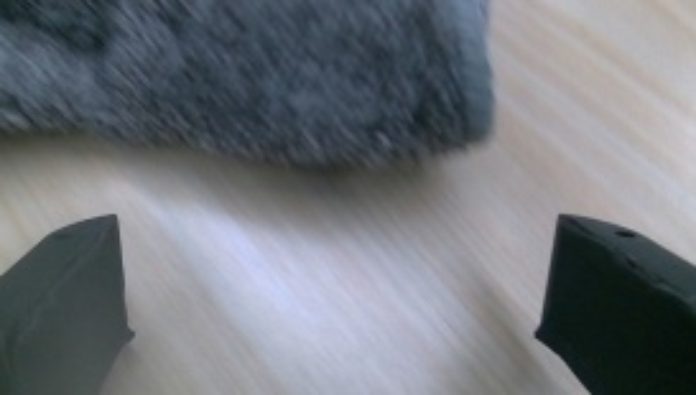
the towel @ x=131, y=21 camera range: 0.13 meters.
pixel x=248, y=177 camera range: 0.13 meters.
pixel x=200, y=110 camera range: 0.13 meters.
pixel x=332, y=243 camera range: 0.12 meters.
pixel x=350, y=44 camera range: 0.13 meters.
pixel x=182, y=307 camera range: 0.11 meters.
